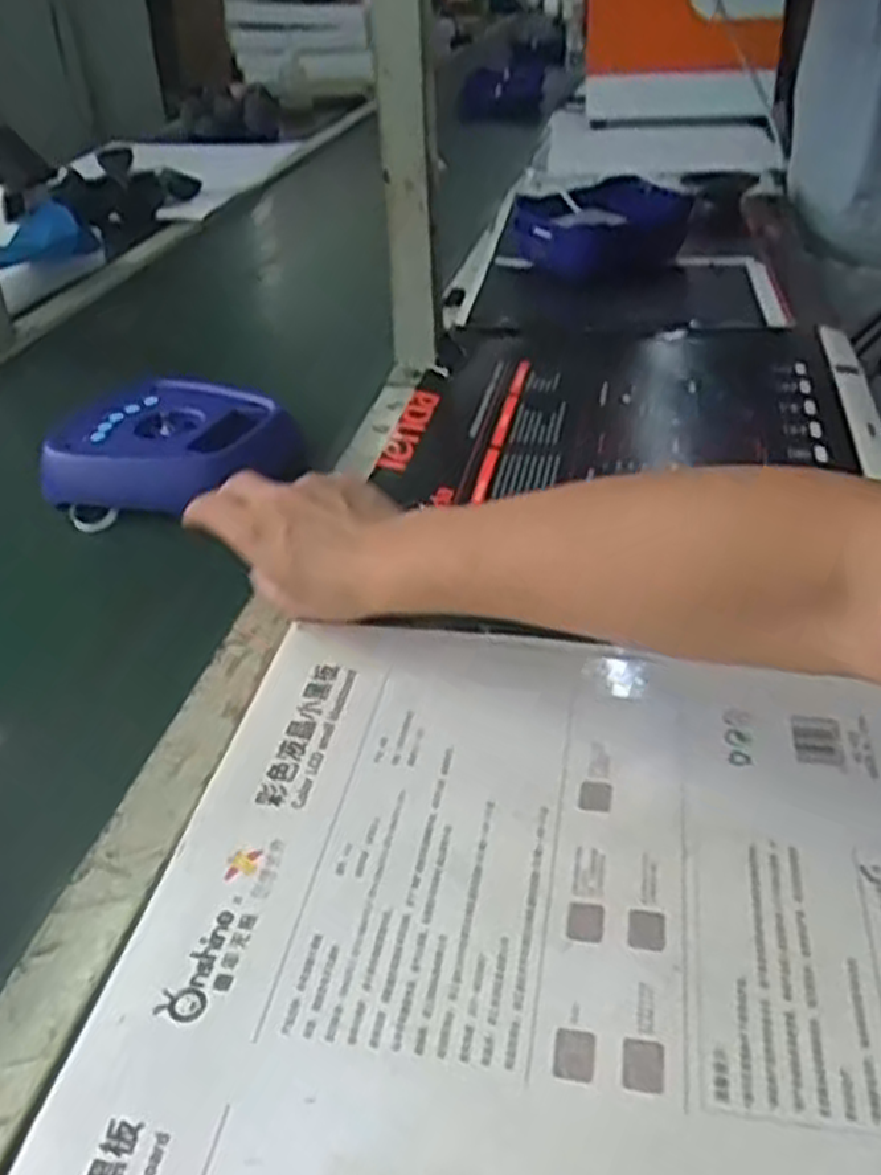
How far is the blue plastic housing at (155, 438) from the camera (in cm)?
81.7
